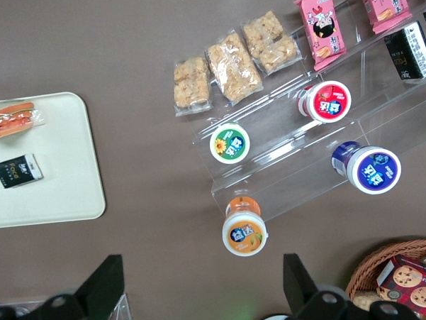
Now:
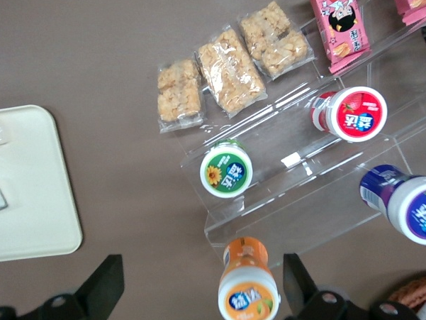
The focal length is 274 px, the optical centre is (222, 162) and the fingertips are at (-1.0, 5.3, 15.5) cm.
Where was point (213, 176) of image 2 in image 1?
[220, 146]
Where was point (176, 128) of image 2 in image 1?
[189, 113]
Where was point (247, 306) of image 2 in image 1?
[243, 238]
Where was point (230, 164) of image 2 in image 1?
[233, 137]
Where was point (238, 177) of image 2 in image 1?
[239, 148]
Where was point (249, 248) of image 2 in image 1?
[245, 203]
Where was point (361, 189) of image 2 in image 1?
[332, 160]
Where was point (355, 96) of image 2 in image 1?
[327, 87]
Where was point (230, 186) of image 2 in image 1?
[232, 155]
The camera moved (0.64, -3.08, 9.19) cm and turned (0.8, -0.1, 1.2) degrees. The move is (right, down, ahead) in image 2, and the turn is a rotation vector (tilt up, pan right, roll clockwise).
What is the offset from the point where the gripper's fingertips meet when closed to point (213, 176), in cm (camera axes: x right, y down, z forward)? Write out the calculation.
In image 1: (220, 146)
Lens distortion: small
Without the rotation = (220, 146) rotated by (-0.8, 0.1, -1.2) degrees = (220, 150)
Parallax in y = 150 - 176 = -26 px
Pixels from centre = 150 - 162 = -12 px
Depth = (focal length × move down - pixels from centre × move ahead) / parallax = (274 × (-3.08) - (-12) × 9.19) / (-26) = (-843.92 - (-110.28)) / (-26) = -733.64 / (-26) = 28.2 cm
Right of the camera = (x - centre x) × depth / focal length = (213 - 222) × 28.2 / 274 = -0.9 cm
Down from the camera = (y - centre y) × depth / focal length = (176 - 162) × 28.2 / 274 = 1.4 cm
Offset = (right, down, depth) - fingertips = (-0.9, 1.4, 28.2) - (-1.0, 5.3, 15.5) = (0.1, -3.9, 12.7) cm
Would the fingertips close on that exact spot? no
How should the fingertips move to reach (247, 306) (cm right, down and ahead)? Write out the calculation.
In image 1: (243, 238)
Lens distortion: small
Without the rotation = (243, 238) rotated by (-0.8, 0.1, -1.2) degrees = (245, 242)
Parallax in y = 242 - 306 = -64 px
Pixels from centre = 242 - 162 = 80 px
Depth = (focal length × move down - pixels from centre × move ahead) / parallax = (274 × (-3.08) - 80 × 9.19) / (-64) = (-843.92 - 735.2) / (-64) = -1579.12 / (-64) = 24.7 cm
Right of the camera = (x - centre x) × depth / focal length = (247 - 222) × 24.7 / 274 = 2.3 cm
Down from the camera = (y - centre y) × depth / focal length = (306 - 162) × 24.7 / 274 = 13.0 cm
Offset = (right, down, depth) - fingertips = (2.3, 13.0, 24.7) - (-1.0, 5.3, 15.5) = (3.3, 7.7, 9.2) cm
Would the fingertips close on that exact spot? no
